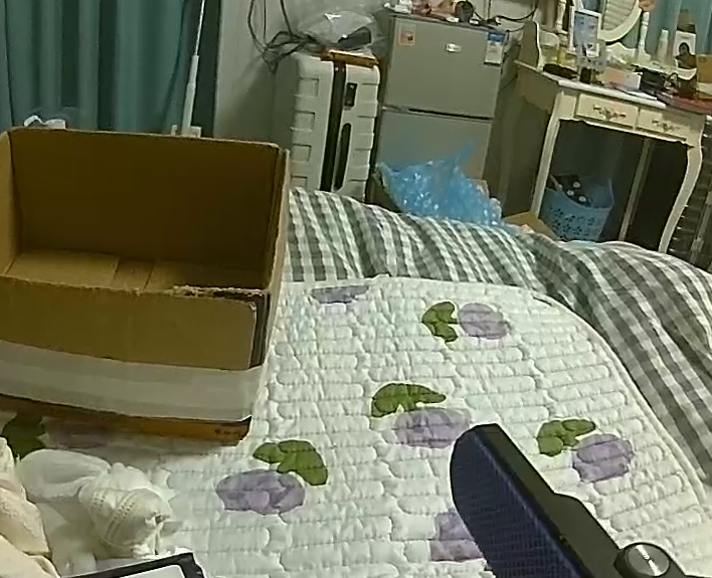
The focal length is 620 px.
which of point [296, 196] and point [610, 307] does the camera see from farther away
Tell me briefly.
Point [296, 196], I'd say.

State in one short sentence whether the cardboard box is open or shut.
The cardboard box is open.

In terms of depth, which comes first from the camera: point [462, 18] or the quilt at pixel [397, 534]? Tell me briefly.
The quilt at pixel [397, 534] is closer to the camera.

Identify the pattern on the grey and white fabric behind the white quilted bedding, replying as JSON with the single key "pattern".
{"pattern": "checked"}

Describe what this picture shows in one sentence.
A bedroom is seen from over a bed, where a cardboard box and some pale cloth items rest on the bedding, with a suitcase, a small fridge and a cluttered dressing table in the background.

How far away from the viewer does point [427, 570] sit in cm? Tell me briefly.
It's about 29.4 cm away.

